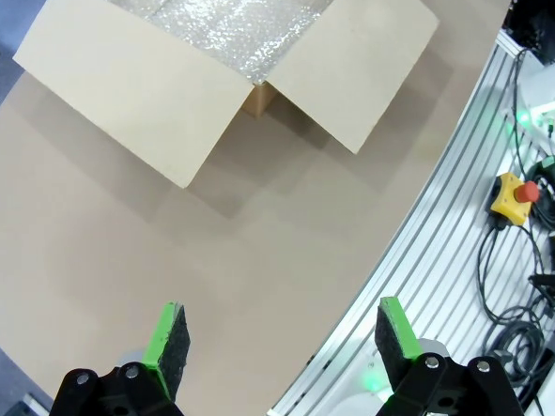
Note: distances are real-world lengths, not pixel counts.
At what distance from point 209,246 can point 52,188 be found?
232 millimetres

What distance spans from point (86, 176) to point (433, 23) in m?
0.489

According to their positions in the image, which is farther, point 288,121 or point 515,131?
point 515,131

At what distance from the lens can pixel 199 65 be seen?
0.316m

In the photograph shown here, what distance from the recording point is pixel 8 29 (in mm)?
1197

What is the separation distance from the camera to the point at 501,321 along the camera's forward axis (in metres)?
0.555

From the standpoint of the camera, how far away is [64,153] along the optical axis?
0.390 metres

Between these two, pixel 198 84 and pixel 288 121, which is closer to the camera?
pixel 198 84

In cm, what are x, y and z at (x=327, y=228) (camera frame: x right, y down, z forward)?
(6.0, 2.5, 40.8)

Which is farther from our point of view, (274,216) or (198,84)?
(274,216)

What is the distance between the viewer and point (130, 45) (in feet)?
1.044

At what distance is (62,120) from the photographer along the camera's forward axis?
1.293 ft

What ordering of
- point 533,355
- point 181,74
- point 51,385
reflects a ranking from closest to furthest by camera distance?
point 181,74
point 51,385
point 533,355

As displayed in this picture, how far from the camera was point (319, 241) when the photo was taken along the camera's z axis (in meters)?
0.405

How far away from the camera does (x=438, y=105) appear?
439 millimetres

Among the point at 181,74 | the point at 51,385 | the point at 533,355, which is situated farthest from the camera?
the point at 533,355

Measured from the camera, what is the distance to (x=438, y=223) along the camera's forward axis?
572mm

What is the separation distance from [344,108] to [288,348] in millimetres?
281

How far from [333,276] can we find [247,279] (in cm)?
10.4

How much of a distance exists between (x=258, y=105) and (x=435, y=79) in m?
0.276

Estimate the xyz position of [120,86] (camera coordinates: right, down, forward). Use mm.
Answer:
(-167, -130, 323)

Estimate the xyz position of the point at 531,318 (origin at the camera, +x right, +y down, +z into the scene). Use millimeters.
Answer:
(556, 239, 568)

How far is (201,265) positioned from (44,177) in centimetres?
25.0
